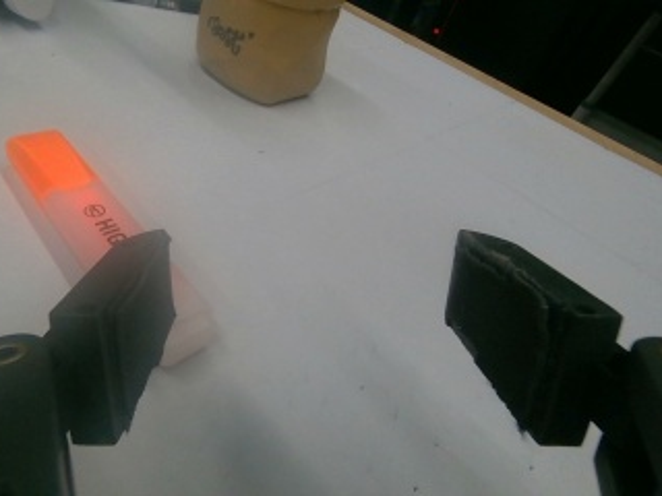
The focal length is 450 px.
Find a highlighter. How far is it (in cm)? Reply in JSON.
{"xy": [79, 211], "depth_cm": 15.8}
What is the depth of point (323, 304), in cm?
17.1
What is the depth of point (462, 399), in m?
0.15
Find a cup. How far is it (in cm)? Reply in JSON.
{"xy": [263, 48], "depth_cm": 25.3}
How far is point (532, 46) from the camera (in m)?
1.46
